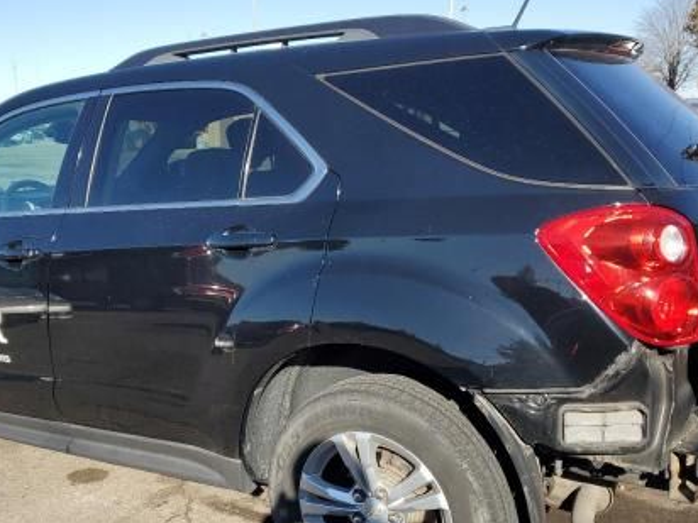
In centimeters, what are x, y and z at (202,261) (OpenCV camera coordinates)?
(-51, 0, 311)

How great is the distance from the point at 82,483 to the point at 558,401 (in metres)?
2.51

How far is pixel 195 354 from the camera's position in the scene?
125 inches

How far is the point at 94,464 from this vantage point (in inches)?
173

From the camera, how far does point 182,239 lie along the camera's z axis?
317 centimetres

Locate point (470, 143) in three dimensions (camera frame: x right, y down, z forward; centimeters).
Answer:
(37, -37, 284)

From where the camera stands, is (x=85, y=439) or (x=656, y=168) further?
(x=85, y=439)

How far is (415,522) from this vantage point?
2989mm

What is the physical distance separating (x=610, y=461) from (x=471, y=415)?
46cm

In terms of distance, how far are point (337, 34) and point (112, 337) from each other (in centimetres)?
141

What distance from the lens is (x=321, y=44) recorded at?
3228 millimetres

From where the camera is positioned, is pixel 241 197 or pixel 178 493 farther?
pixel 178 493

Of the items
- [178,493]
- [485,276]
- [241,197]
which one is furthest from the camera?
[178,493]

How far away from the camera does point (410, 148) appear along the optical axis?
2911 millimetres

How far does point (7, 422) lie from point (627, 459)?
8.48 feet

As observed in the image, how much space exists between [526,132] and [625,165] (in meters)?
0.31

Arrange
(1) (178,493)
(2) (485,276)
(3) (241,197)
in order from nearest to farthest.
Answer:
(2) (485,276), (3) (241,197), (1) (178,493)

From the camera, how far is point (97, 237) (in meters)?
3.38

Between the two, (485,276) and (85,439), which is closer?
(485,276)

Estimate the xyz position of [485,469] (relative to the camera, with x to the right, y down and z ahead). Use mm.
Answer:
(410, 629, 2707)

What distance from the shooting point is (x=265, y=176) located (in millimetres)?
3134

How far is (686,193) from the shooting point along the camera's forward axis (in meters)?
2.72

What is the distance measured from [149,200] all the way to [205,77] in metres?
0.51
